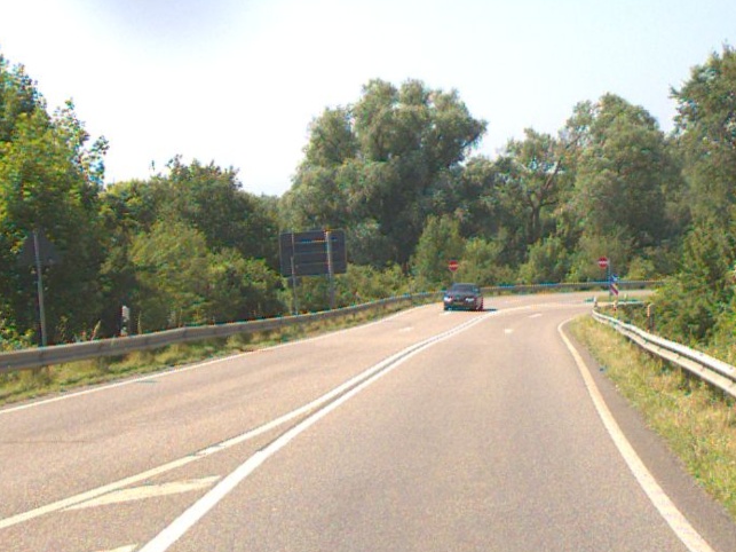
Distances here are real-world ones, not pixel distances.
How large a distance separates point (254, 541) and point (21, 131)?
124 ft

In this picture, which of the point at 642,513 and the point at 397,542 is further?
the point at 642,513

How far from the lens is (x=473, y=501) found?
1400cm

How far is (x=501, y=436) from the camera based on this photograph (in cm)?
2034

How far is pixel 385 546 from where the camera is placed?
11393 mm

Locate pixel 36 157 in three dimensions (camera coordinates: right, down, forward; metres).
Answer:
(-8.28, -2.82, 46.97)

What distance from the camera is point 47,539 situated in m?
11.8

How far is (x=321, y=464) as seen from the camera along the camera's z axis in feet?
56.2

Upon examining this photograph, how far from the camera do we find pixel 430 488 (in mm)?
14892

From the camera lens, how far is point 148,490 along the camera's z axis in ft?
48.4

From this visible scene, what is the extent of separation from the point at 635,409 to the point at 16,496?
39.5 feet

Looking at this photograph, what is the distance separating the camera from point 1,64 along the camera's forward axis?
55.8m

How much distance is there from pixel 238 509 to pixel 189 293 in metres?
56.5

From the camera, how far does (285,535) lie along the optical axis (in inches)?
477

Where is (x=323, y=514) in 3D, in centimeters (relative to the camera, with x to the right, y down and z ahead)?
(-32, 162, 1321)

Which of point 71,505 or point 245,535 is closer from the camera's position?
point 245,535

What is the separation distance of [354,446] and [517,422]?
3.95 metres

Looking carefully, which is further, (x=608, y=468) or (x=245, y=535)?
(x=608, y=468)

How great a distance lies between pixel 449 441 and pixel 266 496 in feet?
18.0

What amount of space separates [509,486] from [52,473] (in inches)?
163

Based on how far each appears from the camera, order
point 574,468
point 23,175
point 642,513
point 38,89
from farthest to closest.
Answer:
point 38,89 → point 23,175 → point 574,468 → point 642,513

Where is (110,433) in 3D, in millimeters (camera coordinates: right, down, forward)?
(-2876, 1688, 20939)

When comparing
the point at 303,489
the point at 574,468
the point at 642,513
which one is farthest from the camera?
the point at 574,468
